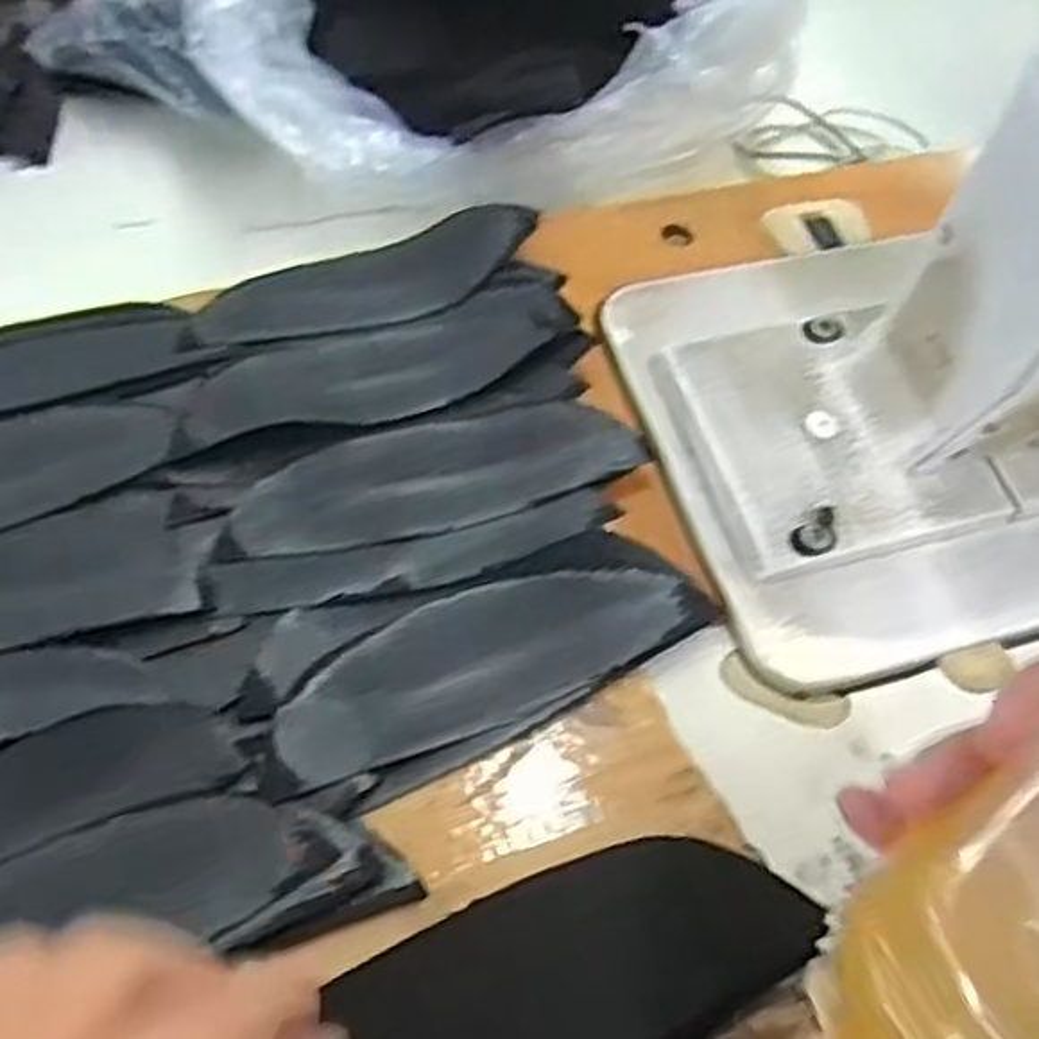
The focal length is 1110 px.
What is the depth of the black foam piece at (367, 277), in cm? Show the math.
Edges: (197, 335), (535, 225)
Actual span ≈ 14.3 cm
Apparent span = sqrt((535 - 197)^2 + (335 - 225)^2) = 355 px
Distance from the camera = focal length * actual span / apparent span = 1110 * 14.3 / 355 = 44.7 cm
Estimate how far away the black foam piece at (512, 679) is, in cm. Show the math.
Edges: (272, 731), (705, 600)
Actual span ≈ 14.2 cm
Apparent span = sqrt((705 - 272)^2 + (731 - 600)^2) = 452 px
Distance from the camera = focal length * actual span / apparent span = 1110 * 14.2 / 452 = 34.9 cm
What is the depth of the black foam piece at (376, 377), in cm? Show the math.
Edges: (180, 423), (570, 322)
Actual span ≈ 15.0 cm
Apparent span = sqrt((570 - 180)^2 + (423 - 322)^2) = 403 px
Distance from the camera = focal length * actual span / apparent span = 1110 * 15.0 / 403 = 41.3 cm
